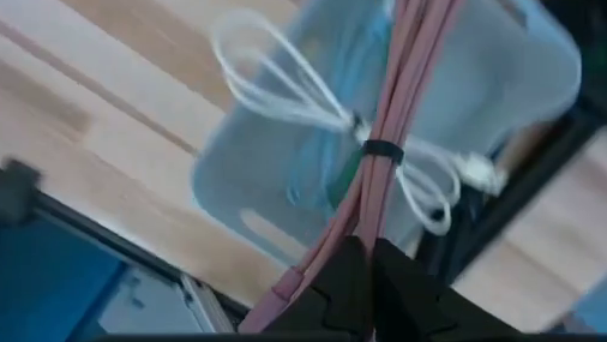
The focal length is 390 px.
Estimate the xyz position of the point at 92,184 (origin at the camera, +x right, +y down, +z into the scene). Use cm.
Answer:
(-17.2, 1.1, 33.6)

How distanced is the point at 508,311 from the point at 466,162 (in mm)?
196

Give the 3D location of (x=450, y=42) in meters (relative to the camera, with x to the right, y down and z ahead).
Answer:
(0.101, -0.088, 0.269)

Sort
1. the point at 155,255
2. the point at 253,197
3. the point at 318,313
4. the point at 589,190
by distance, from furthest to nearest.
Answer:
the point at 155,255, the point at 589,190, the point at 253,197, the point at 318,313

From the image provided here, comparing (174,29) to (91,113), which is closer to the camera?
(174,29)

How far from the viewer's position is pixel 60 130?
1.048ft

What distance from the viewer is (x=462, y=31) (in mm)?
264

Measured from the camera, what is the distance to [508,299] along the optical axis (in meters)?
0.35

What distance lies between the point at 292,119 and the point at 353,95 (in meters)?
0.05

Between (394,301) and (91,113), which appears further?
(91,113)

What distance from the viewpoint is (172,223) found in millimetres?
345

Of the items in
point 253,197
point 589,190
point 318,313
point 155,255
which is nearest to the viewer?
point 318,313

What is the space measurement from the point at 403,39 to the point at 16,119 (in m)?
0.32

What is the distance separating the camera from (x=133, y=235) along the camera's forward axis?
0.35 m

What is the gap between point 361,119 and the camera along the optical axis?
286 mm

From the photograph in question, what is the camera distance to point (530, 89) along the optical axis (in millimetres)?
228

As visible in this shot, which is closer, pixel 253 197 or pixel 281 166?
pixel 253 197

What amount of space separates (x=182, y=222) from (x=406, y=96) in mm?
277

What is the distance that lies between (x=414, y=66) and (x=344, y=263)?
5.7cm

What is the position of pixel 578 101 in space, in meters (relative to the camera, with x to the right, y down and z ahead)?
(0.186, -0.047, 0.254)

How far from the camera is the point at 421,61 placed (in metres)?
0.11

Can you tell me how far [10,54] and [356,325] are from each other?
0.34m

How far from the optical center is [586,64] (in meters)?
0.24
